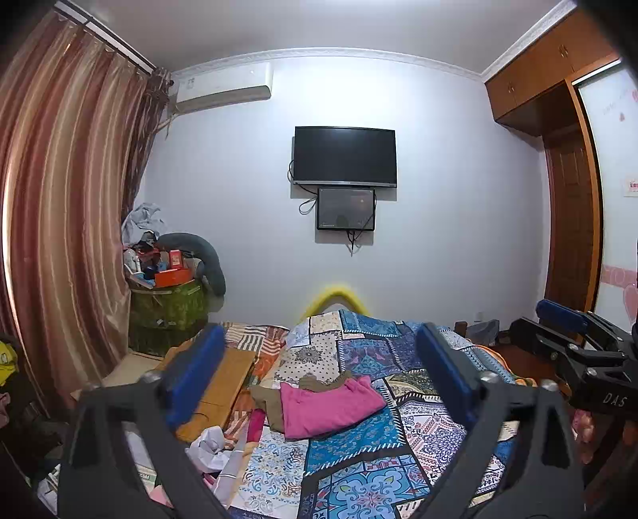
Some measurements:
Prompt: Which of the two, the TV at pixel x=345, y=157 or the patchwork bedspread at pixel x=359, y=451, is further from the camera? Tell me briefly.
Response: My answer is the TV.

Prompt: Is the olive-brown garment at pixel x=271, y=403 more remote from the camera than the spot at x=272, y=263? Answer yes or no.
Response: No.

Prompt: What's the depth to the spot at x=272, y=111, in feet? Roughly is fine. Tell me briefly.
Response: 5 feet.

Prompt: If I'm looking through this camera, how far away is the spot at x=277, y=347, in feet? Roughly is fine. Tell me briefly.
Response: The spot at x=277, y=347 sits about 4 feet away.

